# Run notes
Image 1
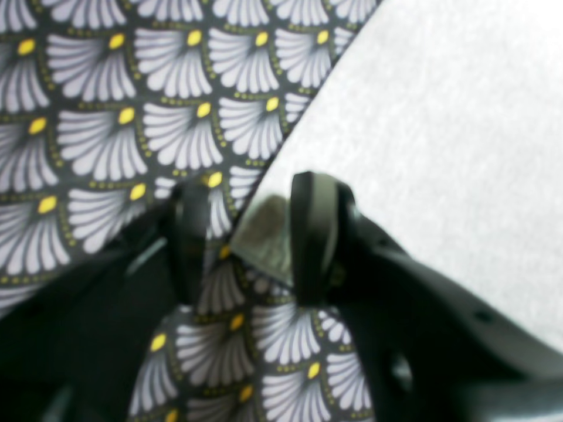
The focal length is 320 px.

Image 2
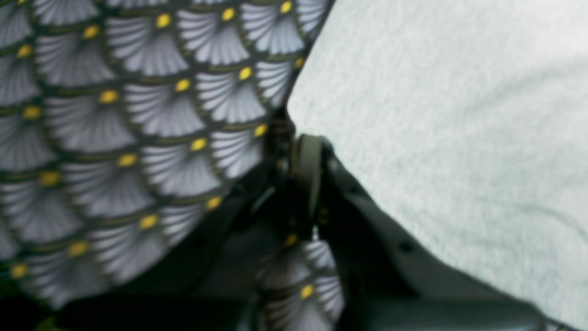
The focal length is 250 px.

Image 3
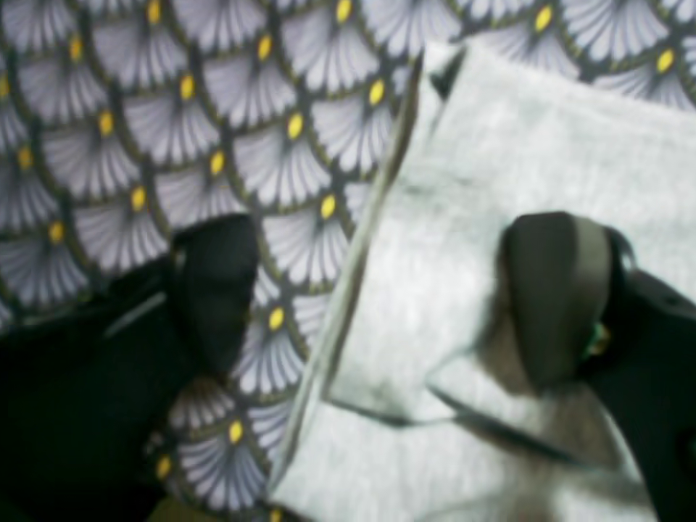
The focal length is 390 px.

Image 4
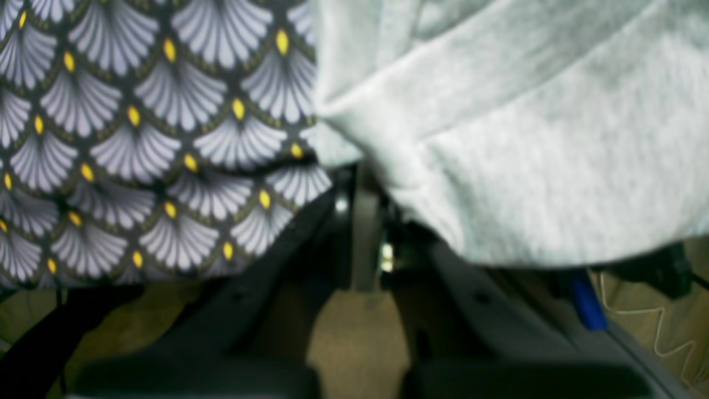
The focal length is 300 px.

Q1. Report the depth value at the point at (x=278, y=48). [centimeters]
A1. 10.2

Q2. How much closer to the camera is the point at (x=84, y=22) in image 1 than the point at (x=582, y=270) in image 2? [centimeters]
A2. 3.8

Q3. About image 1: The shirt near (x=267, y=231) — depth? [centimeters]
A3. 12.4

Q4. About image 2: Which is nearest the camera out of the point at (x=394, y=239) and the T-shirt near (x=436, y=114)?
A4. point at (x=394, y=239)

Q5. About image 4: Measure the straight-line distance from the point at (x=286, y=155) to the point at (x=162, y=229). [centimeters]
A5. 6.1

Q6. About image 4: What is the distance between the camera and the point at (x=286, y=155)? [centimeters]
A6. 11.3

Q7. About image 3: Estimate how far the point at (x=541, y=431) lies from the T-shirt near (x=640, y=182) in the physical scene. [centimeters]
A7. 7.9

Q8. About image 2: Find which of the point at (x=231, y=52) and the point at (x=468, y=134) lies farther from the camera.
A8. point at (x=468, y=134)

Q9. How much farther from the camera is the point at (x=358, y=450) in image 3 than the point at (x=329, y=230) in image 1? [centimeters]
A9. 2.7

